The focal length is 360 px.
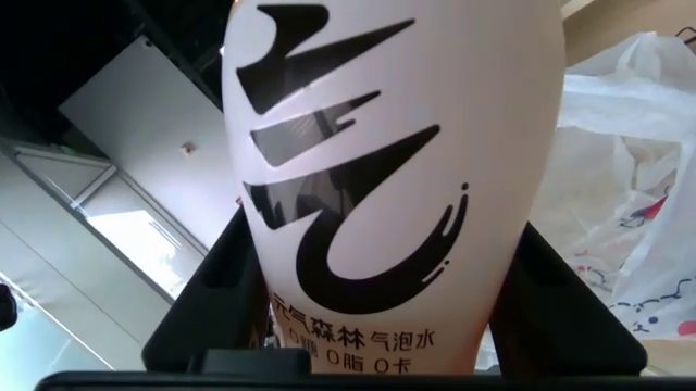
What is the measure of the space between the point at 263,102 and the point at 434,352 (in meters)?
0.07

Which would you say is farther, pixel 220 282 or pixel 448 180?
pixel 220 282

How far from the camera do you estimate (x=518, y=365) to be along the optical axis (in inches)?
3.06

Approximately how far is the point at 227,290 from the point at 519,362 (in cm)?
6.6

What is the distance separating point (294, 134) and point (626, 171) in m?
0.48

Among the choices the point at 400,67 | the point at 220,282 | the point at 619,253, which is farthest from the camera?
the point at 619,253

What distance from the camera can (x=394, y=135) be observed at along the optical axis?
0.06 metres

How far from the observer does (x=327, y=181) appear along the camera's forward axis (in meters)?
0.06

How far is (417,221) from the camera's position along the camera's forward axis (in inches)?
2.50

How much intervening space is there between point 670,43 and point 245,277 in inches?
17.53

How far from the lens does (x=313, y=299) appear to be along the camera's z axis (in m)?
0.07

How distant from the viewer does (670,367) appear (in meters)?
0.23

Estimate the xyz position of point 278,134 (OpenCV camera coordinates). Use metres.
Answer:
(-0.012, -0.010, 0.061)

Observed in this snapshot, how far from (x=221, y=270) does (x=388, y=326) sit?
41mm

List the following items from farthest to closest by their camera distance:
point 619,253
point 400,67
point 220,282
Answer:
point 619,253
point 220,282
point 400,67

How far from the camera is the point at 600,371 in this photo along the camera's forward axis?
0.204ft

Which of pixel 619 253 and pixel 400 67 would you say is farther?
pixel 619 253

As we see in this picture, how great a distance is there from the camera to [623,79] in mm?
330

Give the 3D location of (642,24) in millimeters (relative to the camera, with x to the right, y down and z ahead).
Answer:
(449, -259, 540)

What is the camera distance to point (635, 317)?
249 mm

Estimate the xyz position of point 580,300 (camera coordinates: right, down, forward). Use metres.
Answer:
(0.050, 0.023, 0.076)

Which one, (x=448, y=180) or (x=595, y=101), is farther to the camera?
(x=595, y=101)

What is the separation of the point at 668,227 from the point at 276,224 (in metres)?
0.31
